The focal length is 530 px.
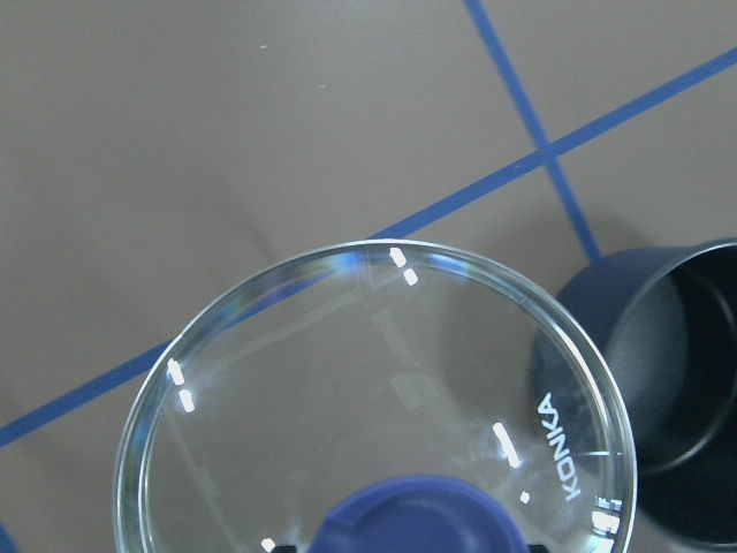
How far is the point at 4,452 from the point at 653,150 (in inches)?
17.46

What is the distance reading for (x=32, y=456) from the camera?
0.30 metres

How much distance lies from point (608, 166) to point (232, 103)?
0.802 ft

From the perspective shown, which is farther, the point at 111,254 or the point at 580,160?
the point at 580,160

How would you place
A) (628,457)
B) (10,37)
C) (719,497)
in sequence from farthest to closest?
(719,497) > (10,37) > (628,457)

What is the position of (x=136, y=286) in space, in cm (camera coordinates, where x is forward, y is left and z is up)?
(30.9, 13.4, -0.4)

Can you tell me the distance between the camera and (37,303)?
30.0 centimetres

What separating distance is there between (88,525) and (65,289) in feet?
0.46

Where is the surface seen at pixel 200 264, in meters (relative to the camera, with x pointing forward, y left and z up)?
(0.314, 0.098, 0.008)

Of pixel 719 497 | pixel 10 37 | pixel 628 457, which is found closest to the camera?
pixel 628 457

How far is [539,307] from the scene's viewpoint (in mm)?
194

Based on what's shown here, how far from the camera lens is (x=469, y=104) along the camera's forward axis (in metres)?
0.34

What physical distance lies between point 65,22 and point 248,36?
0.10 metres

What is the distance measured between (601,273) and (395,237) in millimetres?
127

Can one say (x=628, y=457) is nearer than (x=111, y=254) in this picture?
Yes

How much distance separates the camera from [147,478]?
0.626ft

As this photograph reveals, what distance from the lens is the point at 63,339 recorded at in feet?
1.00

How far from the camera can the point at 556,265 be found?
35.2 cm

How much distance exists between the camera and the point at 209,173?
12.29 inches

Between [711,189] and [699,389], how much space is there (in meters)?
0.14

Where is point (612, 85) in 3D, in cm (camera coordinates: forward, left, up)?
(35.2, -16.0, 12.7)

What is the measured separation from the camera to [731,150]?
0.37 metres
